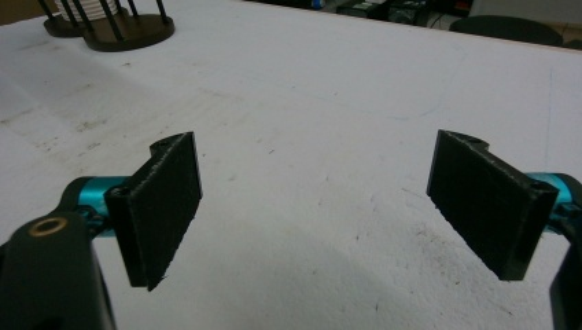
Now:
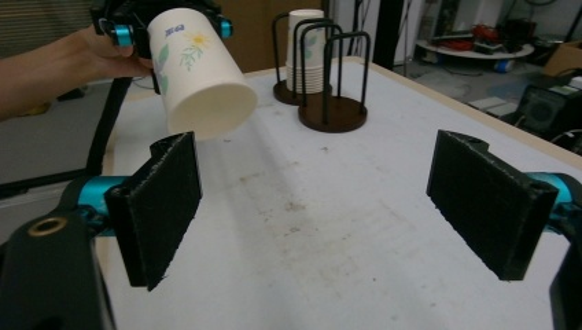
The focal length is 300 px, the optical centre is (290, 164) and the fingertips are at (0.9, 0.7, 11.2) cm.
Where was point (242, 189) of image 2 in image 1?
[6, 130]
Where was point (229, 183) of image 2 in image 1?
out of view
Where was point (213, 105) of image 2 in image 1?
out of view
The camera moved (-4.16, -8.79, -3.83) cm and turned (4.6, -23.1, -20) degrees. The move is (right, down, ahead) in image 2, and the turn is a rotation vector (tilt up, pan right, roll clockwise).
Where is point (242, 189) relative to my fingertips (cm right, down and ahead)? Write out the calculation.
Match in image 1: (6, 130)
Lens distortion: small
Corrected for the turn = (6, 130) rotated by (-4.6, 23.1, 20) degrees = (196, 104)
Disparity in y = 104 − 189 = -85 px
Pixels from centre = 104 − 164 = -60 px
Depth = (focal length × move down − pixels from centre × move ahead) / disparity = (300 × (-8.79) − (-60) × (-3.83)) / (-85) = (-2637 − 229.8) / (-85) = -2866.8 / (-85) = 33.7 cm
Right of the camera = (x − centre x) × depth / focal length = (242 − 290) × 33.7 / 300 = -5.4 cm
Down from the camera = (y − centre y) × depth / focal length = (189 − 164) × 33.7 / 300 = 2.8 cm
From the fingertips = (right, down, depth) − fingertips = (-5.4, 2.8, 33.7) − (0.9, 0.7, 11.2) = (-6.3, 2.1, 22.5) cm
Between the fingers? no
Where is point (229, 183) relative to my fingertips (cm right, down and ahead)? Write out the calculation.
Match in image 1: out of view, so can't triangulate
Depth by eye ≈ 34.2 cm
Right of the camera = (x − centre x) × depth / focal length = (229 − 290) × 34.2 / 300 = -7.0 cm
Down from the camera = (y − centre y) × depth / focal length = (183 − 164) × 34.2 / 300 = 2.2 cm
From the fingertips = (right, down, depth) − fingertips = (-7.0, 2.2, 34.2) − (0.9, 0.7, 11.2) = (-7.9, 1.5, 23.0) cm
Between the fingers? no
